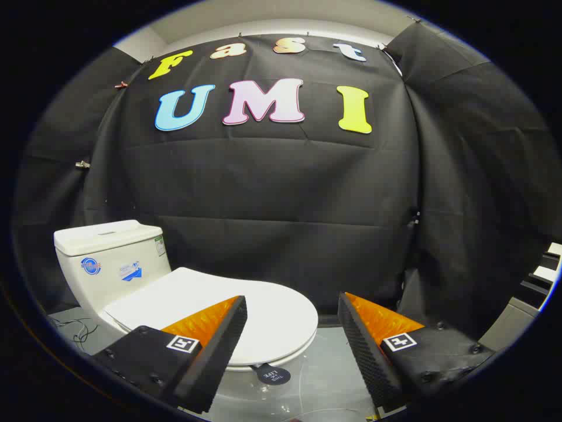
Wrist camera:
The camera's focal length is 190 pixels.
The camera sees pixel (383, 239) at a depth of 0.772 meters.
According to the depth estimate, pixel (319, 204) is 0.771 meters from the camera.
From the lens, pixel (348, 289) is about 0.785 meters away.
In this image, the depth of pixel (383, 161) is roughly 0.754 meters.
